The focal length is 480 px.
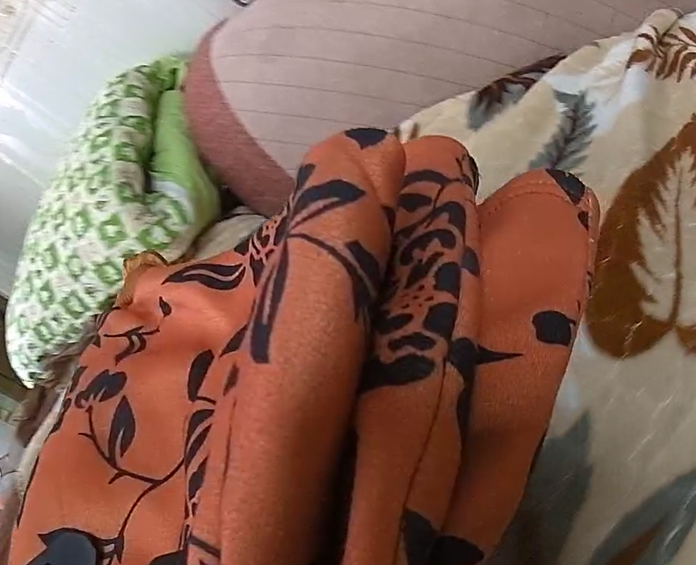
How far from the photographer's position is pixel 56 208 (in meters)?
0.582

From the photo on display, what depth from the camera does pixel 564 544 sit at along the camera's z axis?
0.502 feet

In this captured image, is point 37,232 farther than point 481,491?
Yes

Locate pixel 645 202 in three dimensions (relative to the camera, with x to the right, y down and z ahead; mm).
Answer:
(165, -54, 227)

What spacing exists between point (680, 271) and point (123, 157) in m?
0.585

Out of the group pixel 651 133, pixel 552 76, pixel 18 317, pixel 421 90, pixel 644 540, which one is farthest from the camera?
pixel 18 317

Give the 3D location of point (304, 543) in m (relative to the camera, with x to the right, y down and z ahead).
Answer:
(-0.006, 0.038, 0.061)

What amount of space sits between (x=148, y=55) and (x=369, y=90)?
0.493 metres

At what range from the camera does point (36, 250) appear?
0.611 metres

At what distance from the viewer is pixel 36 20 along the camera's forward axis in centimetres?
64.5

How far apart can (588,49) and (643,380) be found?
31.9cm

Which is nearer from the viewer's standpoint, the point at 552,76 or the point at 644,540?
the point at 644,540

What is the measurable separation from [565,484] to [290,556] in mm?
155

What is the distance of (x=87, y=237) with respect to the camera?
21.08 inches

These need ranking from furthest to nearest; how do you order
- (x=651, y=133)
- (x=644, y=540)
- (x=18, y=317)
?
(x=18, y=317) → (x=651, y=133) → (x=644, y=540)

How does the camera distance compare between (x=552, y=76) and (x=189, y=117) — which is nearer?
(x=552, y=76)

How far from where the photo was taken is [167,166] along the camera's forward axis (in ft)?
1.842

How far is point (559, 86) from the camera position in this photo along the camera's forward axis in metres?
0.335

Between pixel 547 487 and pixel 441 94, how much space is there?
0.387 metres

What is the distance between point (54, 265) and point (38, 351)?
0.164 meters

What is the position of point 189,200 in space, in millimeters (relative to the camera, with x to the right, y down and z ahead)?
(-180, -100, 527)

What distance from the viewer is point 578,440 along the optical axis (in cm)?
18.0

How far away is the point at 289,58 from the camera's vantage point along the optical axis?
1.549 feet
